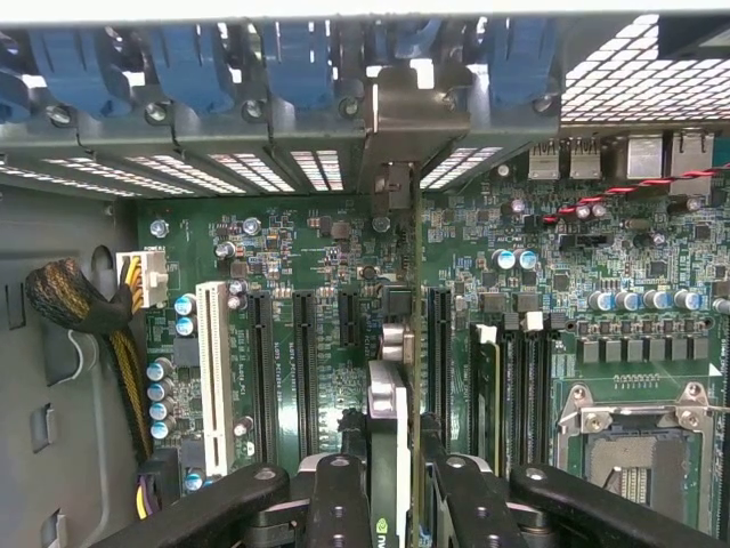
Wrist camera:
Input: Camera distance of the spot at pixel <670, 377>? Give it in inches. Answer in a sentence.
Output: The spot at pixel <670, 377> is at a depth of 8.4in.
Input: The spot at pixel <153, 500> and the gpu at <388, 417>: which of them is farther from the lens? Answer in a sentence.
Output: Comparing how far the spot at pixel <153, 500> and the gpu at <388, 417> are from the camera, the farther is the spot at pixel <153, 500>.
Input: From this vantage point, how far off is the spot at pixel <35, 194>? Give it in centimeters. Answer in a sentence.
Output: In camera coordinates, the spot at pixel <35, 194> has a depth of 15.0cm.
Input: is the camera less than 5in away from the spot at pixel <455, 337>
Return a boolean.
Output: False
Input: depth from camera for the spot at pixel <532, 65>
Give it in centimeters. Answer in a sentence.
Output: The range from the camera to the spot at pixel <532, 65> is 8.3cm.
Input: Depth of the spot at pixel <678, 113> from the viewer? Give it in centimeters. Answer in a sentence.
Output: The spot at pixel <678, 113> lies at roughly 15.8cm from the camera.
